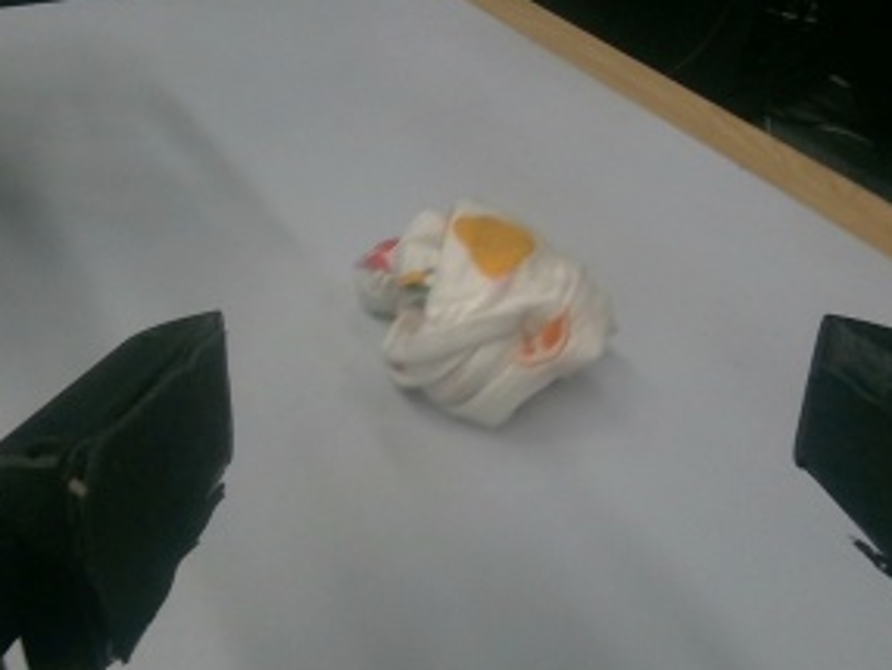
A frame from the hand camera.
1. How broad is the cloth, in inches? Roughly is fine. Tell me briefly.
Something like 3 inches.
2. Estimate the distance between the camera and the cloth. Measure in inches. Roughly is fine. Answer in a sentence.
It's 9 inches away.
